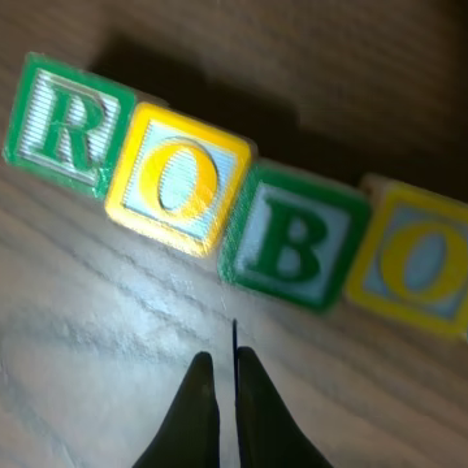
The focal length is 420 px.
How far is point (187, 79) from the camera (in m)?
0.126
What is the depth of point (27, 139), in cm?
10.7
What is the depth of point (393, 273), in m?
0.097
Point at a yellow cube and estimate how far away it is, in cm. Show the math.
Location: (183, 161)
Edges: (153, 236), (198, 121)
Span in pixels = sqrt((198 - 153)**2 + (236 - 121)**2) = 123 px
Physical span ~ 3.0 cm
Distance = focal length * physical span / span in pixels = 420 * 3.0 / 123 = 10.2 cm
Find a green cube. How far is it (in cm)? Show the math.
Location: (302, 215)
Edges: (233, 216), (354, 255)
Span in pixels = sqrt((354 - 233)**2 + (255 - 216)**2) = 127 px
Physical span ~ 3.0 cm
Distance = focal length * physical span / span in pixels = 420 * 3.0 / 127 = 9.9 cm
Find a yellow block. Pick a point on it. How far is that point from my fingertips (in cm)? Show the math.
Where the fingertips would meet: at (212, 386), depth ~ 9.5 cm
Yellow block: at (438, 245), depth ~ 9.4 cm
Ahead = object depth - fingertip depth = 9.4 - 9.5 = -0.1 cm
Right of the fingertips ~ 5.1 cm
Down from the fingertips ~ -3.2 cm
Total distance = sqrt(ahead**2 + right**2 + down**2) = sqrt((-0.1)**2 + 5.1**2 + (-3.2)**2) = 6.0 cm
